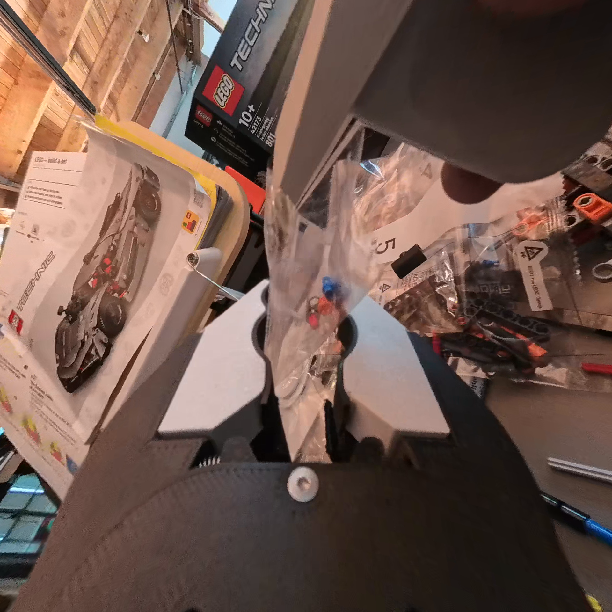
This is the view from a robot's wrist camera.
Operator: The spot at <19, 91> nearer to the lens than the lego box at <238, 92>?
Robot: No
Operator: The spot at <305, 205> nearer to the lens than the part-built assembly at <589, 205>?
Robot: Yes
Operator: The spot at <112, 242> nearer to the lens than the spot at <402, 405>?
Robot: No
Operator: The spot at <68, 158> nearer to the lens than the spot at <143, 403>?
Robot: No
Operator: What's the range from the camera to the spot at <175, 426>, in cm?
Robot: Approximately 6.3 cm
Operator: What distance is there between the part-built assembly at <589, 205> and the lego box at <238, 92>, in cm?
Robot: Approximately 38.0 cm
